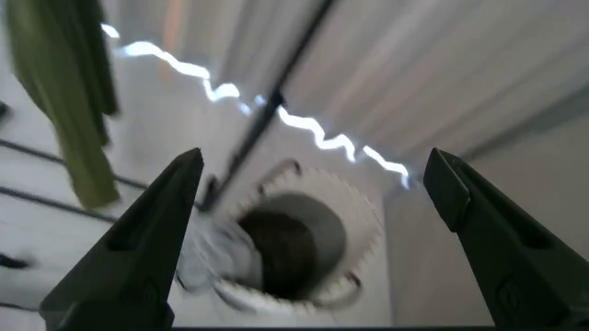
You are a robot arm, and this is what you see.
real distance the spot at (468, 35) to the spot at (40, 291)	1567 mm.
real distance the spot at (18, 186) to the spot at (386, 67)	1327 mm.
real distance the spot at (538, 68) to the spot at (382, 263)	1001 mm.
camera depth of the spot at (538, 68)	1098 mm.
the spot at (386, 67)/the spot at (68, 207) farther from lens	The spot at (386, 67).
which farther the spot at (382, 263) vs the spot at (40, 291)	The spot at (382, 263).
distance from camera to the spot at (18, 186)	897 mm.
